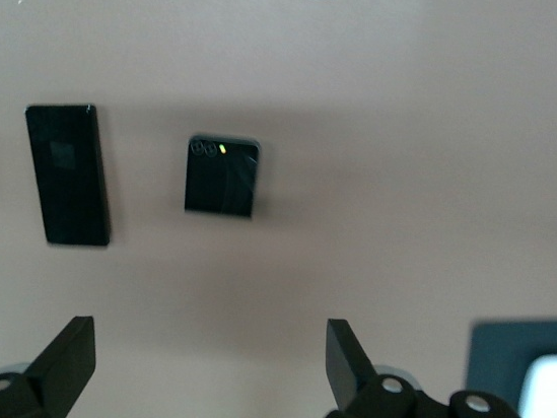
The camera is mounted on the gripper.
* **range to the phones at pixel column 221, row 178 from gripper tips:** 24.0 cm
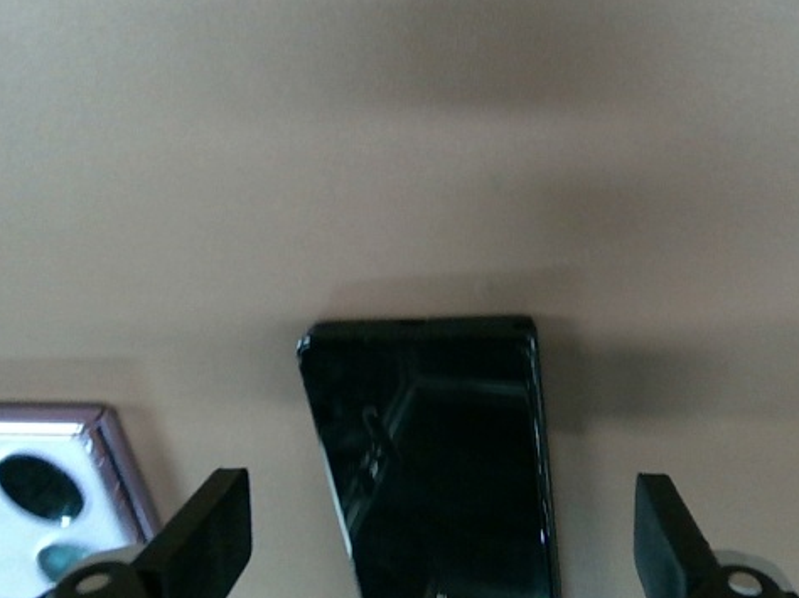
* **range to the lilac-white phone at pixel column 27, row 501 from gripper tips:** 16.9 cm
